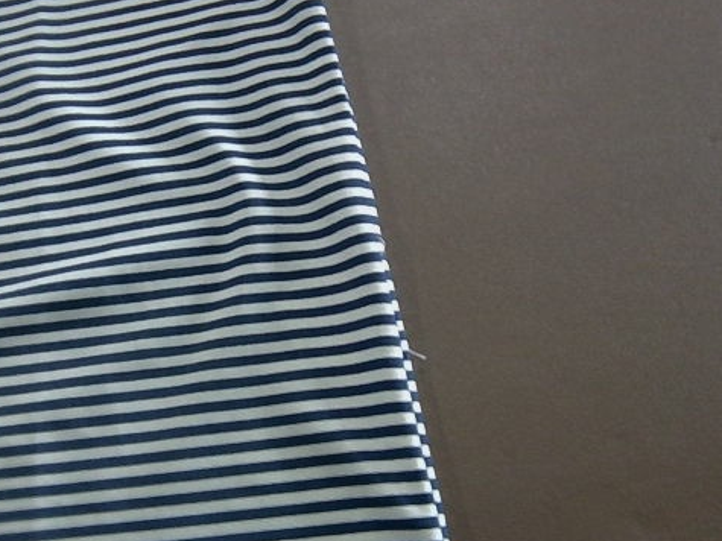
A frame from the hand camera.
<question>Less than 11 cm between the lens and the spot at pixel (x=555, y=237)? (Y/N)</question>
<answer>N</answer>
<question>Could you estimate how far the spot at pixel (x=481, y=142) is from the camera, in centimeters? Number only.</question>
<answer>23</answer>
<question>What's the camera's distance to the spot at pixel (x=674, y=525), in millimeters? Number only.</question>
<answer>188</answer>
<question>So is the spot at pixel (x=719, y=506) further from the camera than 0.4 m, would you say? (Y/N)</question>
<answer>N</answer>
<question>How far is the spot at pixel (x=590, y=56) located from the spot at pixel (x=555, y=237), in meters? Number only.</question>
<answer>0.07</answer>
